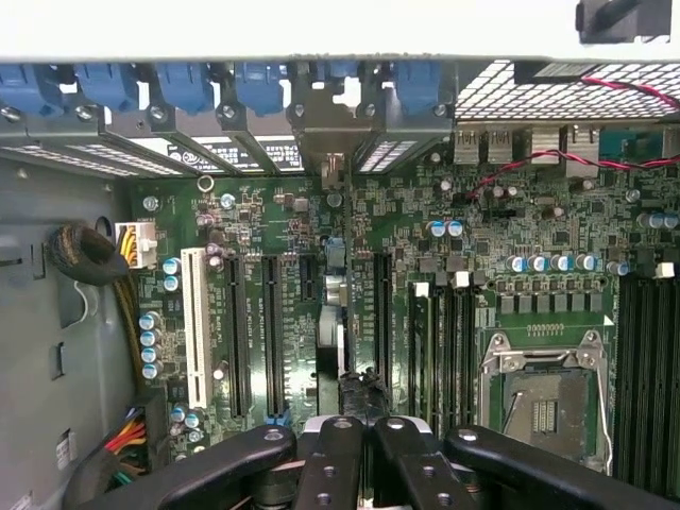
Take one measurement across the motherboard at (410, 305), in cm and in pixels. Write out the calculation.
Physical size: about 27.7 cm
Edges: (140, 296), (629, 313)
Apparent size = sqrt((629 - 140)^2 + (313 - 296)^2) = 489 px
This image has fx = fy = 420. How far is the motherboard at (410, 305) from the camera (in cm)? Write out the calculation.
Distance = focal length * physical size / apparent size = 420 * 27.7 / 489 = 23.8 cm
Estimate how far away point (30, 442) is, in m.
0.156
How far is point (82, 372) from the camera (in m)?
0.190
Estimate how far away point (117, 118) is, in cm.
12.1
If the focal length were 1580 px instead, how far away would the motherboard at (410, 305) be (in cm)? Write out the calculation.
Distance = focal length * physical size / apparent size = 1580 * 27.7 / 489 = 89.5 cm
